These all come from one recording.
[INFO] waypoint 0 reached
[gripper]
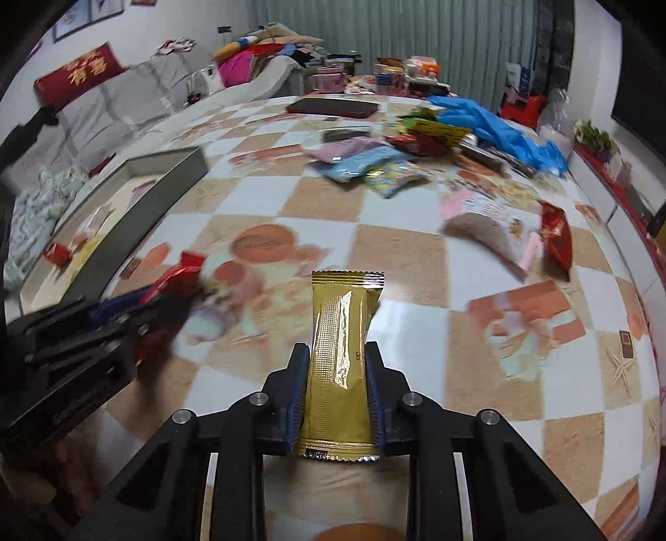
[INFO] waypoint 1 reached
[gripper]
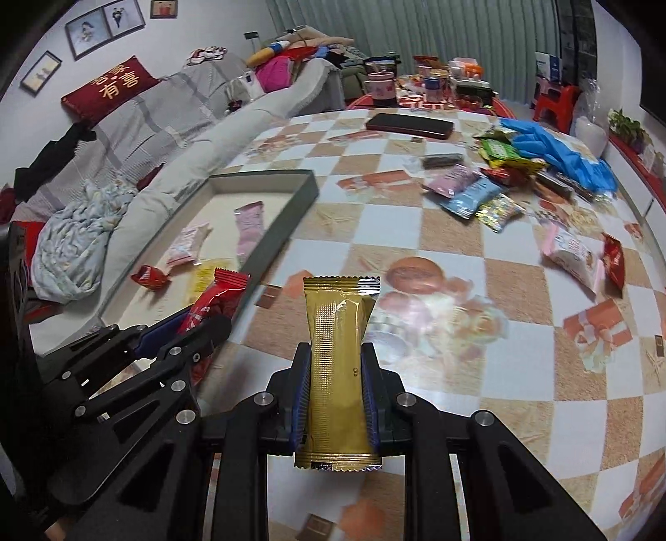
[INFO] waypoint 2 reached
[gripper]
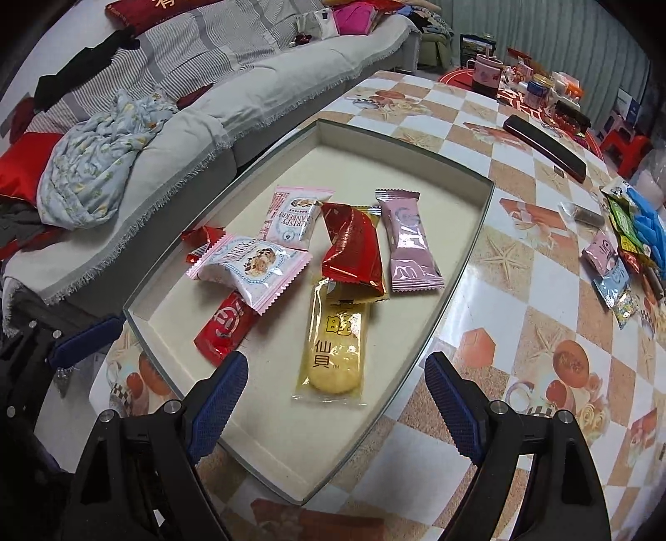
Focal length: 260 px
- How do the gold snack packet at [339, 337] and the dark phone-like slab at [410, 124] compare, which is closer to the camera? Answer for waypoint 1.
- The gold snack packet, it seems.
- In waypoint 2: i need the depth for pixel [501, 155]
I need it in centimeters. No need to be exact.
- About 25cm from the camera.
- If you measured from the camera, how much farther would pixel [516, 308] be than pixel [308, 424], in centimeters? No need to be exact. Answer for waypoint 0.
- My estimate is 4cm.
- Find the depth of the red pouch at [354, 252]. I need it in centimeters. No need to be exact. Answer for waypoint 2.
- Estimated at 15cm.
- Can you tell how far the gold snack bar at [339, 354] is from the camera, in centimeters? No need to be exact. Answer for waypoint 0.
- The camera is 11cm from the gold snack bar at [339, 354].
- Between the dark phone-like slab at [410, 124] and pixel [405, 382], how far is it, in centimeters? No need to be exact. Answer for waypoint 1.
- That's roughly 43cm.
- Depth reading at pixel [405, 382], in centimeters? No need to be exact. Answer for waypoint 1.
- Approximately 16cm.
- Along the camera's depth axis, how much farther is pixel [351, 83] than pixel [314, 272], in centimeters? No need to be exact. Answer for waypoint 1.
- Something like 158cm.
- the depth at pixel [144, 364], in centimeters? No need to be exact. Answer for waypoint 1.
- Close to 18cm.
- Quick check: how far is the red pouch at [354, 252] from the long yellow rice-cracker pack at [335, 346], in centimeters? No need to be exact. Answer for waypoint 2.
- Looks like 6cm.
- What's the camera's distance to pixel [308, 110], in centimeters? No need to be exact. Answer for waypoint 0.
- Around 37cm.
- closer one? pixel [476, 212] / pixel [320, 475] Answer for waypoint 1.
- Pixel [320, 475], I think.
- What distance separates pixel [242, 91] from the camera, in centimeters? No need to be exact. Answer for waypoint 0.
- Close to 124cm.
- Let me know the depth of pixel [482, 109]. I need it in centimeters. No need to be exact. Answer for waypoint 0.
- I'd say 25cm.
